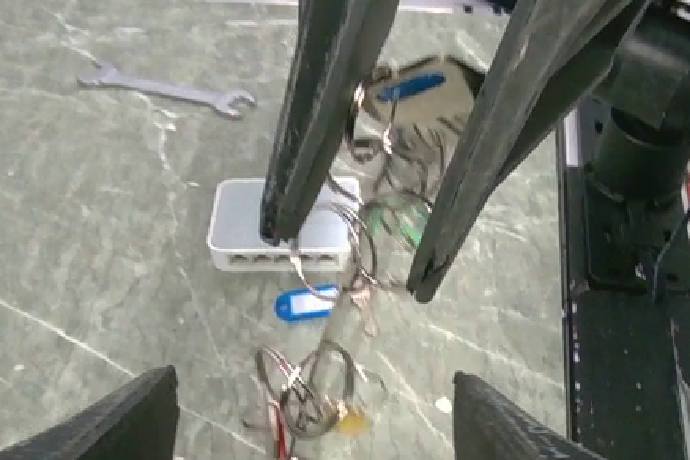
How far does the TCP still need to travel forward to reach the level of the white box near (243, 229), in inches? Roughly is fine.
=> 10 in
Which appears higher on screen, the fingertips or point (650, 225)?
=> point (650, 225)
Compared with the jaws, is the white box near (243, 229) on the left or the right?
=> left
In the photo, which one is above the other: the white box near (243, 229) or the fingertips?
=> the white box near (243, 229)
